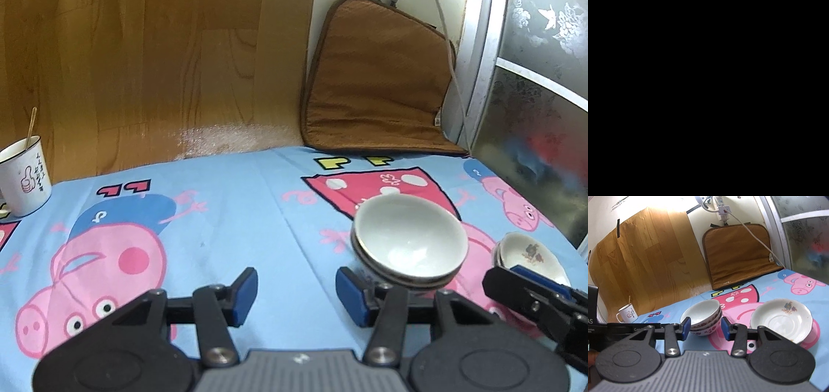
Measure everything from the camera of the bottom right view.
viewer distance to pixel 661,207 ... 16.5 inches
pixel 735,238/the flower motif at pixel 788,306 farther from lens ... Pixel 735,238
pixel 689,248 camera depth ... 20.4 inches
pixel 639,238 depth (from camera) ... 18.5 inches
pixel 654,203 depth (from camera) ... 16.0 inches
pixel 616,321 camera distance ... 21.7 inches
pixel 708,270 camera distance ... 21.8 inches
